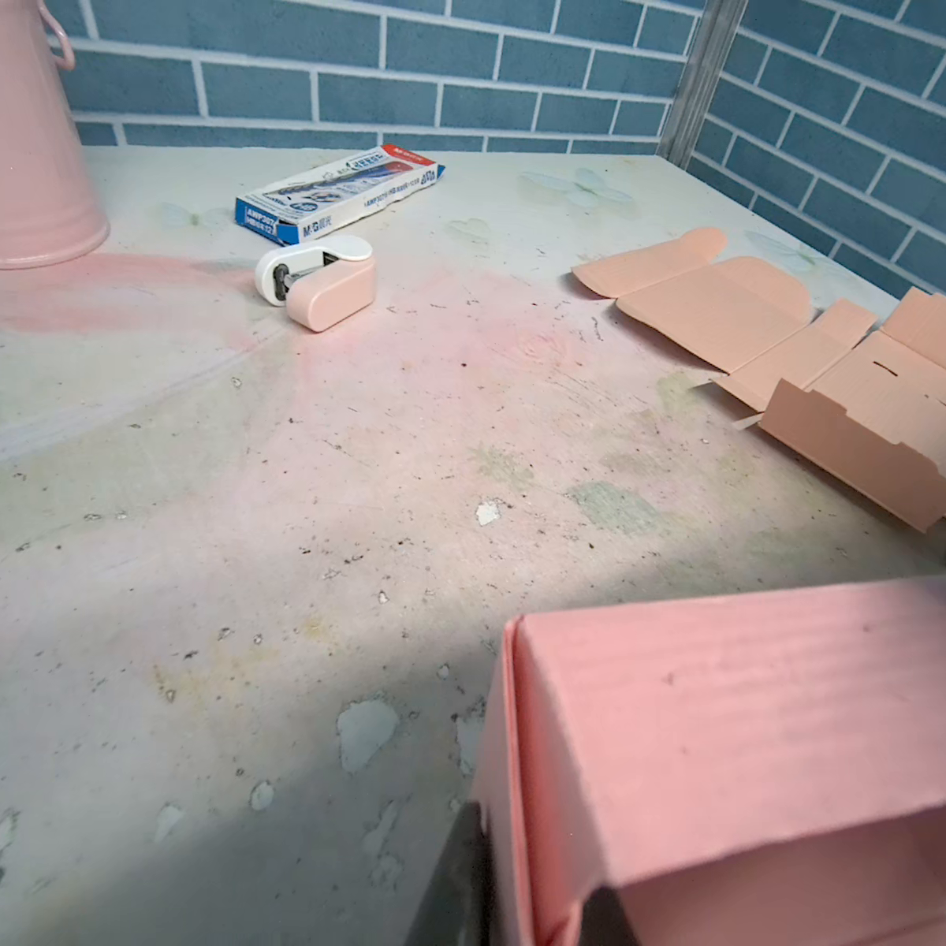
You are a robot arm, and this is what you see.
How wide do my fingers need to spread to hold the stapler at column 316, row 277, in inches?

About 2.5 inches, judging by the image.

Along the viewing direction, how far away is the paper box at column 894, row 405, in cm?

Depth: 38.8 centimetres.

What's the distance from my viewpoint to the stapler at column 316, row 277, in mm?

The depth is 289 millimetres.

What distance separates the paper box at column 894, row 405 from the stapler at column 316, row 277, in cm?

Somewhere around 40.1 centimetres.

